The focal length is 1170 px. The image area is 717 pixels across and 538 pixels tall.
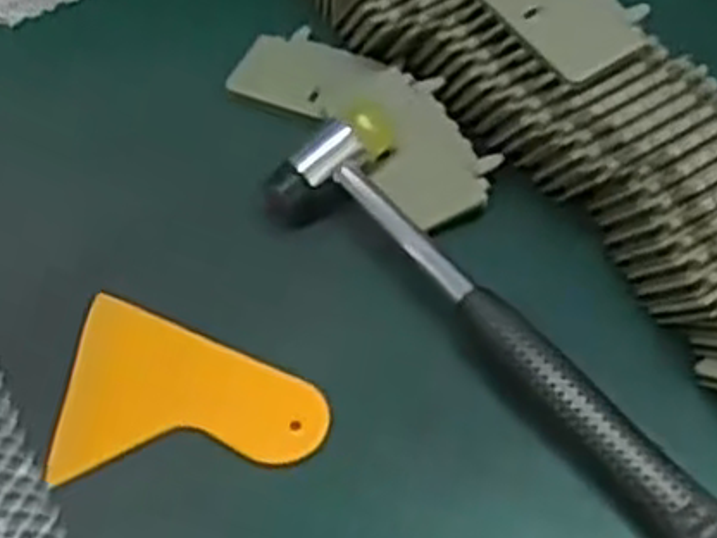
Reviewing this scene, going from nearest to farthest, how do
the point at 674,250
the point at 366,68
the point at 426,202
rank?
the point at 674,250 < the point at 426,202 < the point at 366,68

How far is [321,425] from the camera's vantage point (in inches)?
17.58

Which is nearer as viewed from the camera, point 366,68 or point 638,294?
point 638,294

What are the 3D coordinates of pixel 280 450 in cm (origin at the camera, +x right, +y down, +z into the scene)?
(-2.9, 6.8, 44.1)

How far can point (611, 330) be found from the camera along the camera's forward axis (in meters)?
0.478

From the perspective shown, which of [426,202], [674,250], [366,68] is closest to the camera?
[674,250]

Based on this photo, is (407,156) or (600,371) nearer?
(600,371)

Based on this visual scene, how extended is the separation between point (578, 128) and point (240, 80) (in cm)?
16.5

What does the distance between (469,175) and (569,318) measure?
8.0 centimetres

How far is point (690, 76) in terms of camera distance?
51.2 cm

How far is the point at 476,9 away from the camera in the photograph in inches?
21.06

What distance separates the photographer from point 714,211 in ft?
1.526

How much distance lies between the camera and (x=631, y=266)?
48.4 centimetres

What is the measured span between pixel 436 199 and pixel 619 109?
3.44 inches

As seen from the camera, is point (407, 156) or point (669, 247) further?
point (407, 156)

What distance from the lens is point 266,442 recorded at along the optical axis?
0.440 metres

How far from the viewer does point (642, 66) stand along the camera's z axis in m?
0.514

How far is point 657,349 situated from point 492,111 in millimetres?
131

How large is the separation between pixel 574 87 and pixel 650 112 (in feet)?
0.113

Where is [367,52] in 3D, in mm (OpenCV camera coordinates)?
(5, -105, 566)

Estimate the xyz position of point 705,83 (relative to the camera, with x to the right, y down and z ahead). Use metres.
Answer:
(0.153, -0.082, 0.509)

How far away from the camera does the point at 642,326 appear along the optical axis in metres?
0.479

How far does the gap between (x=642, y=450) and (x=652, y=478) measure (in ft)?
0.037
